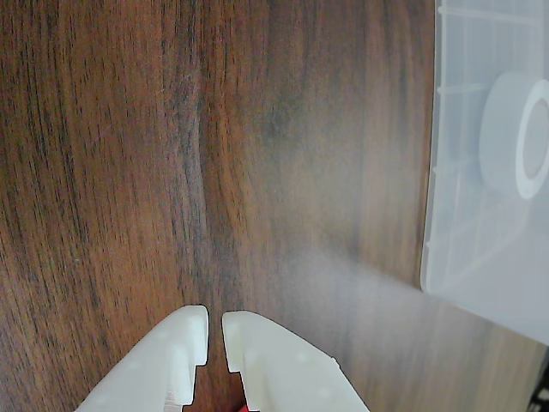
(1) Are the camera and the surface at (63, 235) separated by more than 20 centimeters? Format: JSON
Solution: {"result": false}
(2) Camera distance of the surface at (59, 178), in cm? A rough figure will do. Format: JSON
Solution: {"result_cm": 10}
(3) depth from camera for the surface at (84, 255)
In cm, please. A rough figure will do. Format: JSON
Solution: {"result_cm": 11}
(4) Give me the depth of the surface at (65, 106). In cm, please. A rough figure will do. Format: JSON
Solution: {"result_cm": 10}
